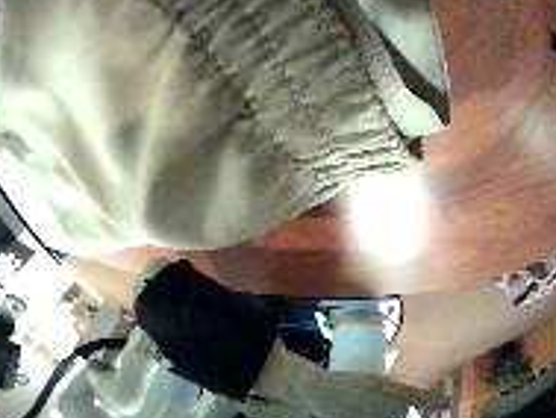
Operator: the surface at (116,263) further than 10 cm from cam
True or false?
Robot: True.
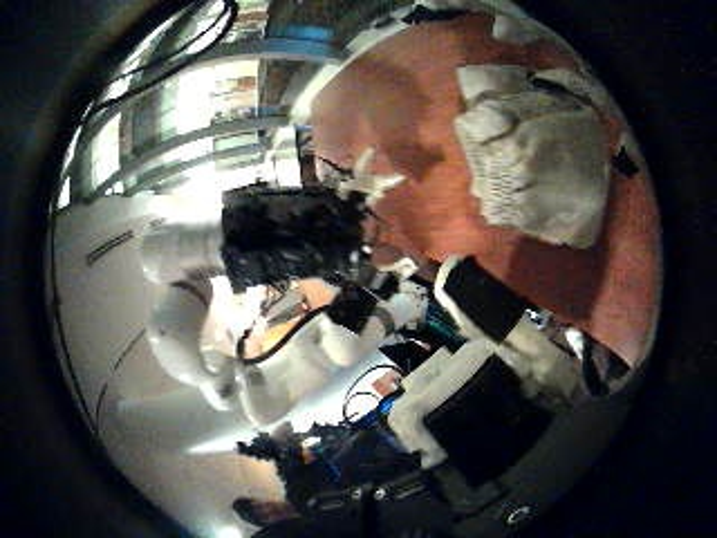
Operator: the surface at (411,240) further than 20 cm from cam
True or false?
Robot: True.
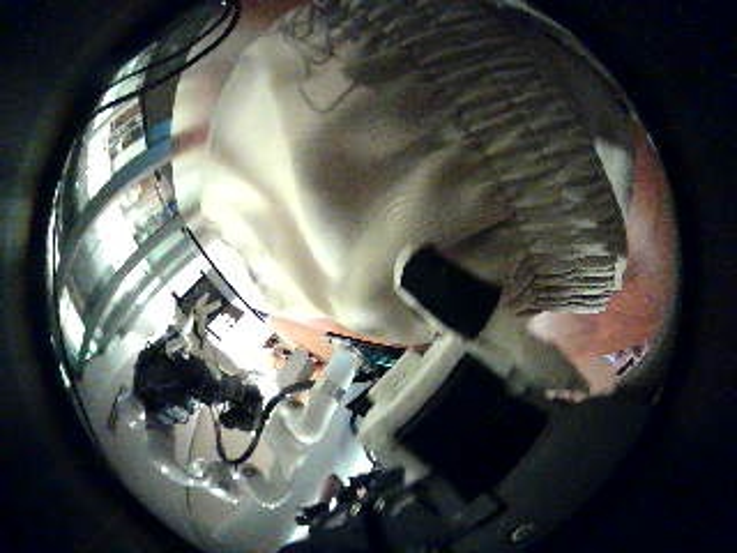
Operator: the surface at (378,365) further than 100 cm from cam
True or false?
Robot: False.
